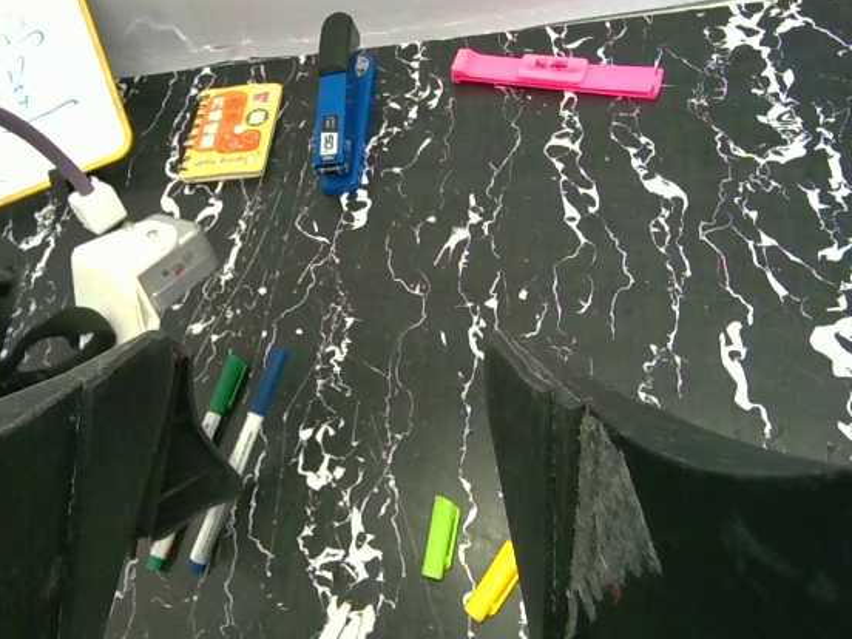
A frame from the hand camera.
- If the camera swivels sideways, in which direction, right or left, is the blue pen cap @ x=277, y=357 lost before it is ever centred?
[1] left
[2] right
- [2] right
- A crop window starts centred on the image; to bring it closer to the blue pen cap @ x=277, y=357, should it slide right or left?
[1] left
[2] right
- [1] left
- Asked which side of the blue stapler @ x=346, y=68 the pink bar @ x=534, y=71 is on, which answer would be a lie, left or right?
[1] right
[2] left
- [2] left
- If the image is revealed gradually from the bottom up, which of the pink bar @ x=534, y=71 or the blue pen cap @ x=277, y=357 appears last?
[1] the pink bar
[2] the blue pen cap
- [1] the pink bar
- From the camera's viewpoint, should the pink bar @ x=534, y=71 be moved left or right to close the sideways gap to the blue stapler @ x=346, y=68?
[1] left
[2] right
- [1] left
